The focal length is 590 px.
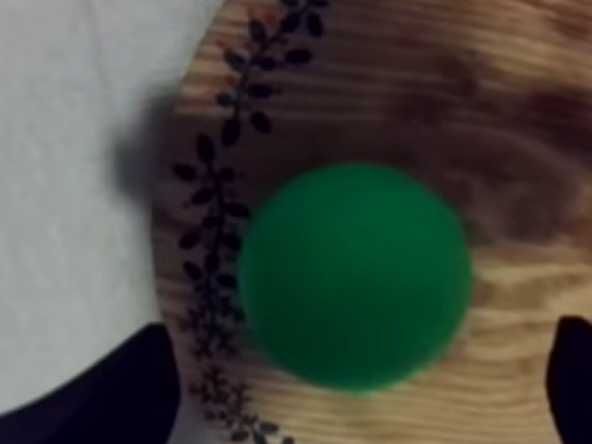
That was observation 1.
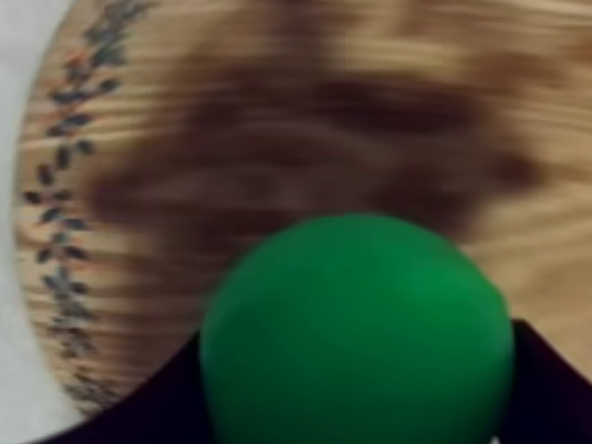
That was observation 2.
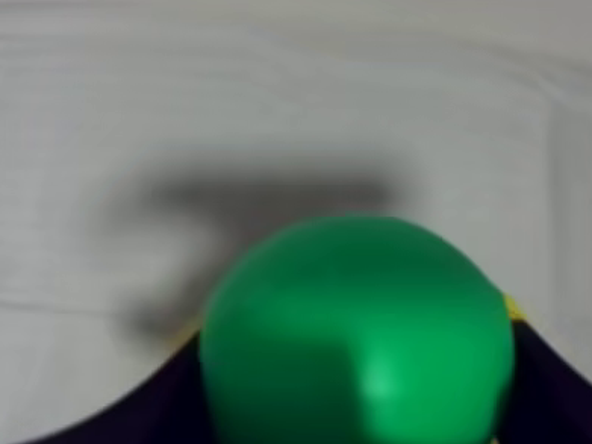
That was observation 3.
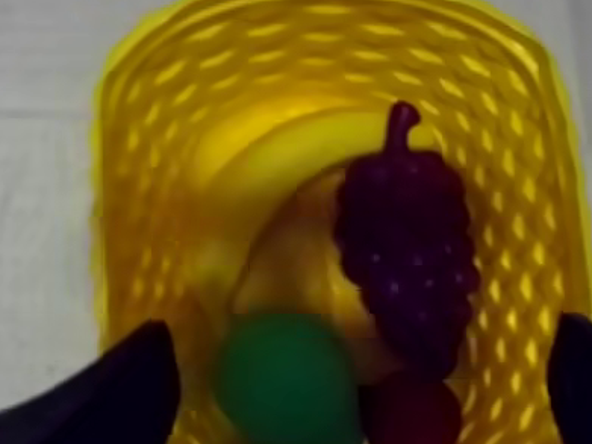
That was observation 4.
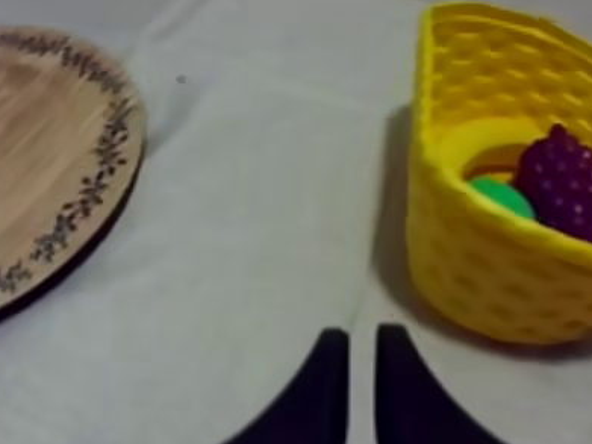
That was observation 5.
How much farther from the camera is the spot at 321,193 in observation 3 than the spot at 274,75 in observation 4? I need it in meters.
0.126 m
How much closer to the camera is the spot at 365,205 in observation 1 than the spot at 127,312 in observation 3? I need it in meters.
0.205 m
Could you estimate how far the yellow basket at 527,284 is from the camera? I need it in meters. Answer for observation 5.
roughly 0.261 m
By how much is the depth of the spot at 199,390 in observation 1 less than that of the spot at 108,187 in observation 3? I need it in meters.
0.157 m
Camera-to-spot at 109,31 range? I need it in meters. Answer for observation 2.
roughly 0.191 m
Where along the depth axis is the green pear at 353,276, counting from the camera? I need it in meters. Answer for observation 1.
roughly 0.141 m
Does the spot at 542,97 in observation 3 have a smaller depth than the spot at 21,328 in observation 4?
no
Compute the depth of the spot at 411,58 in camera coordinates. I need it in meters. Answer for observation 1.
roughly 0.170 m
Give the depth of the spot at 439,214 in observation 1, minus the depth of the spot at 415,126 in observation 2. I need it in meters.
-0.064 m
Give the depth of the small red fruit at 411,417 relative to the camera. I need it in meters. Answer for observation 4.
roughly 0.229 m
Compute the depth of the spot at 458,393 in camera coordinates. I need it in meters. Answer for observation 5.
roughly 0.289 m
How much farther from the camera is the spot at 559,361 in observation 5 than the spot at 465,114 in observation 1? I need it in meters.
0.136 m
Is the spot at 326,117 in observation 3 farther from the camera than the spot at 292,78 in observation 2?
yes
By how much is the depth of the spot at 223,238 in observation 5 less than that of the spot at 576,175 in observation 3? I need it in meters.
0.058 m
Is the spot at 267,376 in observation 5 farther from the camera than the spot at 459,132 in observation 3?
no
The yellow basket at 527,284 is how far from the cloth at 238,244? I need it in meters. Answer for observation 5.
roughly 0.162 m
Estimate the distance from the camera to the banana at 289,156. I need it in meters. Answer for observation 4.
roughly 0.267 m
